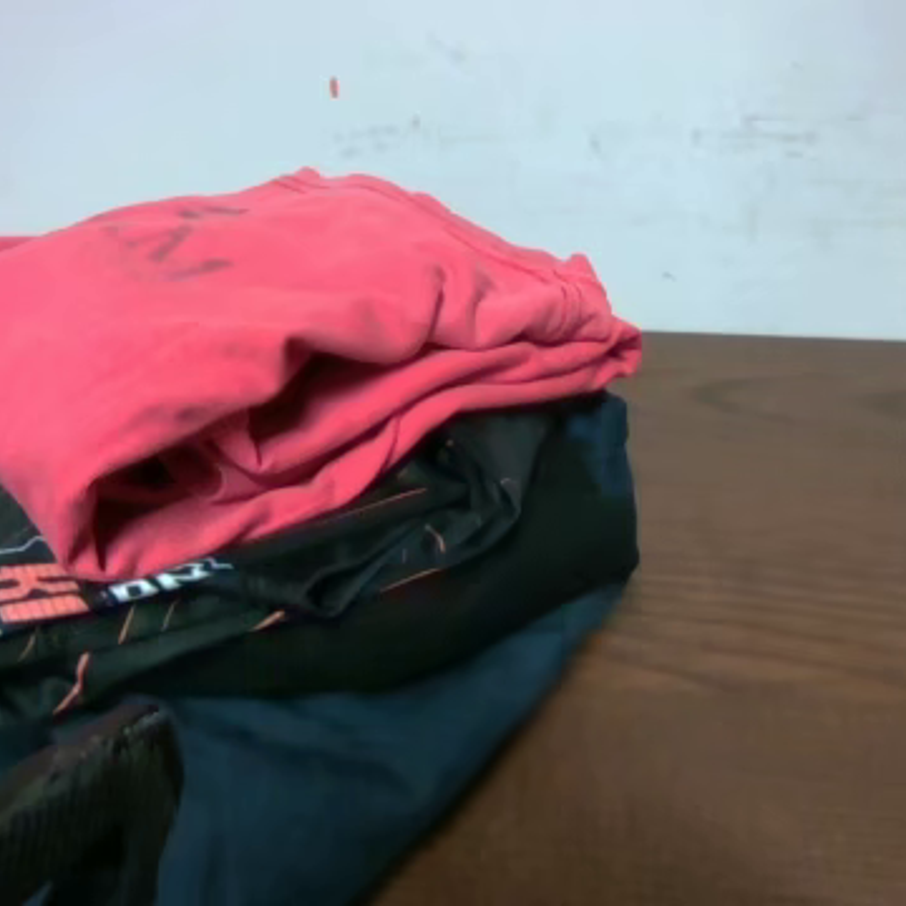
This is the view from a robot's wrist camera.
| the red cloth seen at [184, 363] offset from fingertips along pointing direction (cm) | 13 |
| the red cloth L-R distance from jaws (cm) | left: 10 |
